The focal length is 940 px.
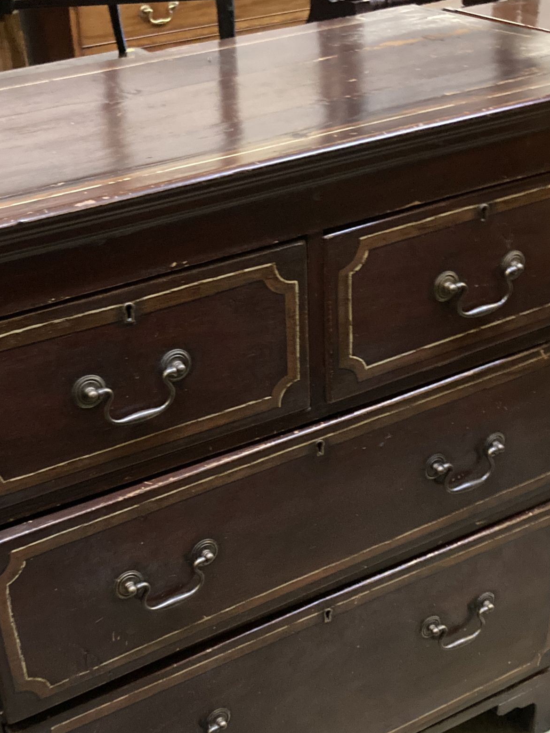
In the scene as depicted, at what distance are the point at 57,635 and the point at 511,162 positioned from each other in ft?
2.13

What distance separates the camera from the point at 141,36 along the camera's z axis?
3.18 m

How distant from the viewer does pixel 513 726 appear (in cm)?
144

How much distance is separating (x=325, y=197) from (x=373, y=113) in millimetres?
112

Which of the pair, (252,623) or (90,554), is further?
(252,623)

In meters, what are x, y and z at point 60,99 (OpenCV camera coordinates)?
(-0.24, -0.30, 1.06)

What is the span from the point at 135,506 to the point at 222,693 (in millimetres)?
296

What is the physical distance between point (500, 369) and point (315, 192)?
0.34m

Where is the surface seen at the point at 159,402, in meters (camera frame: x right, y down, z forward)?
(-0.11, 0.03, 0.85)

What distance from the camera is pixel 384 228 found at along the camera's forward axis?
0.92m

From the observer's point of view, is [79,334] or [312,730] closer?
[79,334]

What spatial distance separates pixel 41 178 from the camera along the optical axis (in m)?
0.80

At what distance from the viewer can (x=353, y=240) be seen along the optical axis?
90 cm

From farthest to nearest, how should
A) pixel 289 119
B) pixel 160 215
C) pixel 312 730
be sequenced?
1. pixel 312 730
2. pixel 289 119
3. pixel 160 215

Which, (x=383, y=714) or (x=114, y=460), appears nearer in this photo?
(x=114, y=460)

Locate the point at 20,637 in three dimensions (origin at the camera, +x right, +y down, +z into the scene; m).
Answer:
(-0.24, 0.26, 0.87)

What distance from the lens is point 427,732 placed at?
50.5 inches

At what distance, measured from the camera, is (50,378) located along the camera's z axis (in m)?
0.78

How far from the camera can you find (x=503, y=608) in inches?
49.5

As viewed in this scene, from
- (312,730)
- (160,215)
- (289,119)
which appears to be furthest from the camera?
(312,730)

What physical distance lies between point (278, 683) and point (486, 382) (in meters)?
0.42

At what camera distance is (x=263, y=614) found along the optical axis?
104 centimetres

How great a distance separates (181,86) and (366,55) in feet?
0.76
